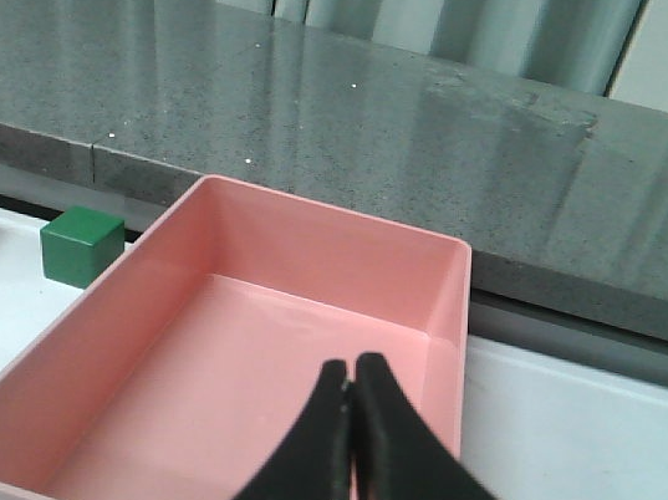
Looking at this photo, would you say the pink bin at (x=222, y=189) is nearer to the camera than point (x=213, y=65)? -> yes
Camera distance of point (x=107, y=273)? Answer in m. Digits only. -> 0.400
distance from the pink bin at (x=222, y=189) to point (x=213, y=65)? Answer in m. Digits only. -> 0.342
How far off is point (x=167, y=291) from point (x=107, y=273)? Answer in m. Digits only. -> 0.097
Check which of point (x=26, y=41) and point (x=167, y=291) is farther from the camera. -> point (x=26, y=41)
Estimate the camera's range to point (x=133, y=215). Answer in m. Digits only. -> 0.591
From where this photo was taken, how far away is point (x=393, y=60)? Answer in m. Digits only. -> 1.009
